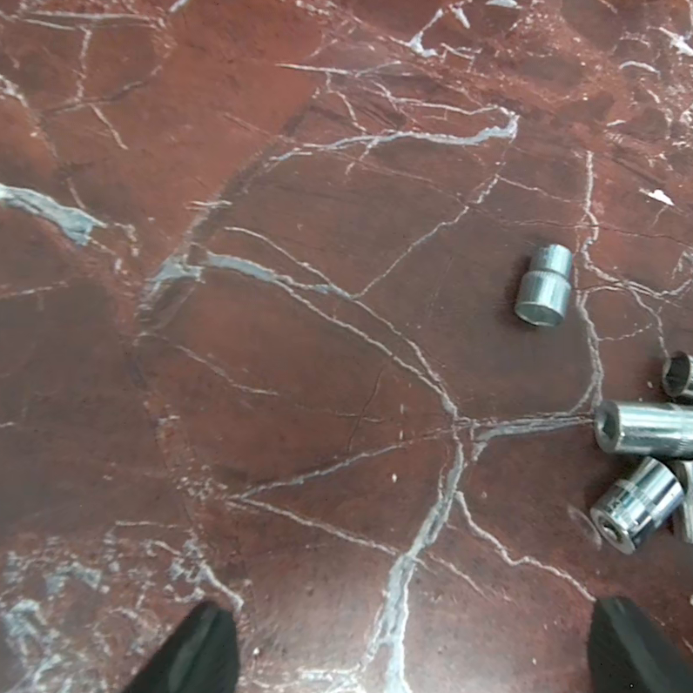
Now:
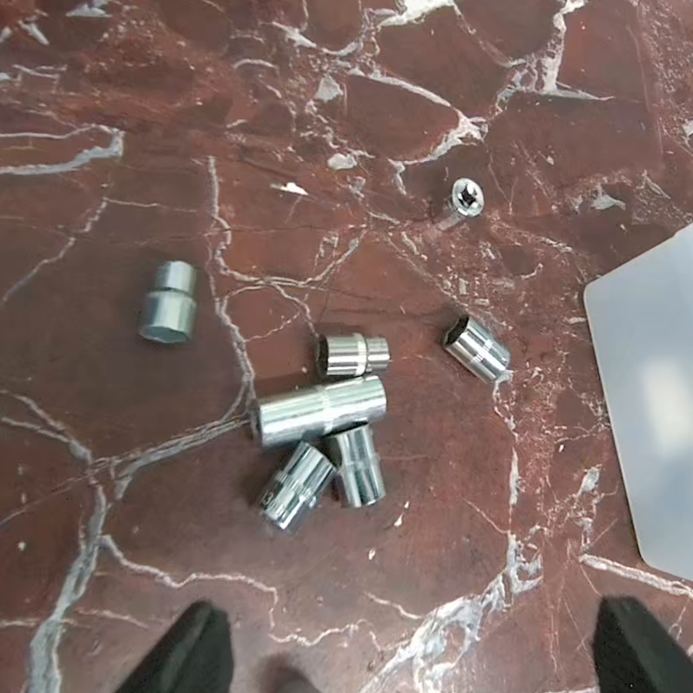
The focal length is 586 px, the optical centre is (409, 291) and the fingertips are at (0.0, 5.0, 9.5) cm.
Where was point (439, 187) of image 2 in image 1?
out of view
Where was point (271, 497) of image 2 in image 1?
[616, 504]
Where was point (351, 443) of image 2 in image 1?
out of view
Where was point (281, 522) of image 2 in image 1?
[628, 534]
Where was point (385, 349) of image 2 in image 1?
out of view
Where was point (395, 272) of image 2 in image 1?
out of view
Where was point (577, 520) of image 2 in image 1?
out of view
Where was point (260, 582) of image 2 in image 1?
[584, 588]
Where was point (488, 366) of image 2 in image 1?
out of view
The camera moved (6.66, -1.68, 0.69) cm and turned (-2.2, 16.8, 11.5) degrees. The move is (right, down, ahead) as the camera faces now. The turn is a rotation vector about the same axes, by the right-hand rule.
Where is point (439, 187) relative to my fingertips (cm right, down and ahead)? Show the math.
In image 1: out of view, so can't triangulate
Depth ≈ 27.5 cm
Right of the camera ≈ 1.4 cm
Down from the camera ≈ -4.6 cm
Offset = (right, down, depth) - fingertips = (1.4, -4.6, 27.5) - (0.0, 5.0, 9.5) = (1.4, -9.6, 18.0) cm
Between the fingers? no
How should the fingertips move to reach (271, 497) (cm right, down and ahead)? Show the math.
In image 1: (616, 504)
Lens distortion: small
Corrected for the turn = (616, 504) rotated by (2.2, -16.8, -11.5) degrees = (468, 441)
Parallax in x = 468 - 271 = 197 px
Pixels from centre = 468 - 409 = 59 px
Depth = (focal length × move right - pixels from centre × move ahead) / parallax = (586 × 6.66 - 59 × 0.69) / 197 = (3902.76 - 40.71) / 197 = 3862.05 / 197 = 19.6 cm
Right of the camera ≈ -4.6 cm
Down from the camera ≈ 6.5 cm
Offset = (right, down, depth) - fingertips = (-4.6, 6.5, 19.6) - (0.0, 5.0, 9.5) = (-4.6, 1.5, 10.1) cm
Between the fingers? no
